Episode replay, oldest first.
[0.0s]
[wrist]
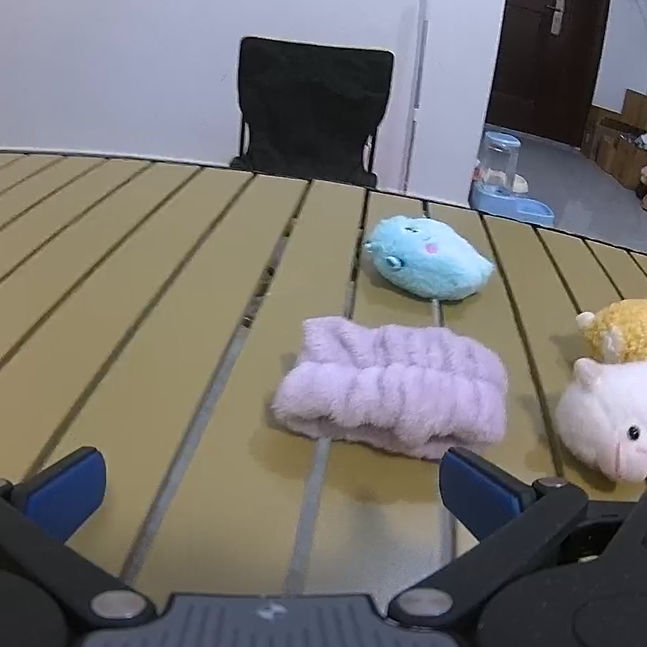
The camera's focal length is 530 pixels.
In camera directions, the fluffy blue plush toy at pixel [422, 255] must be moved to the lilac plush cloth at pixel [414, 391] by 40 millimetres left, 73 millimetres down and 124 millimetres back.
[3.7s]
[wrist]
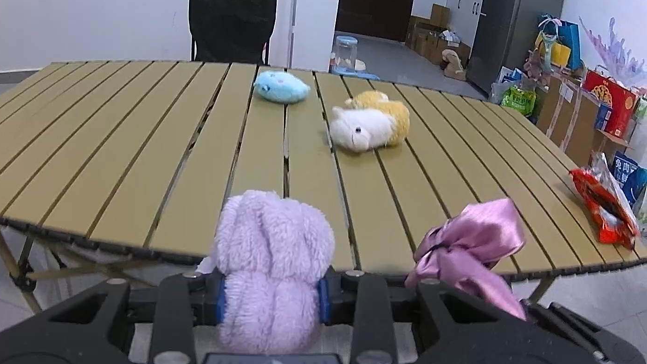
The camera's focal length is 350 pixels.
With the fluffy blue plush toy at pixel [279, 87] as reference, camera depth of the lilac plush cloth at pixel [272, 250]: closer.
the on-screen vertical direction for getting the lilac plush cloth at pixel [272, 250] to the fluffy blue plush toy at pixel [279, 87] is up
